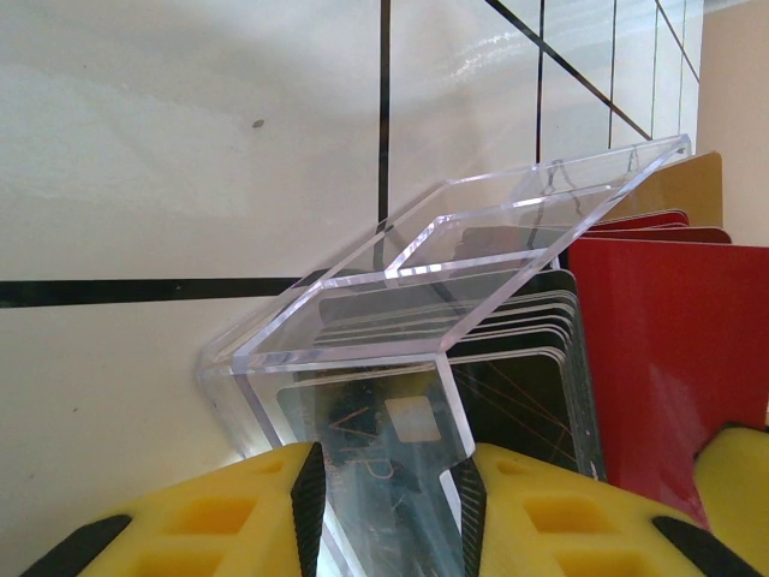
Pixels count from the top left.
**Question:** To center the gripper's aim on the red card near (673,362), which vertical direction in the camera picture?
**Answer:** up

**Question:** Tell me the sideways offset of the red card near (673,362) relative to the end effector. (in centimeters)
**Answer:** 6.2 right

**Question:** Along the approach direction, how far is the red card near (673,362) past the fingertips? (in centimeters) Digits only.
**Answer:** 1.6

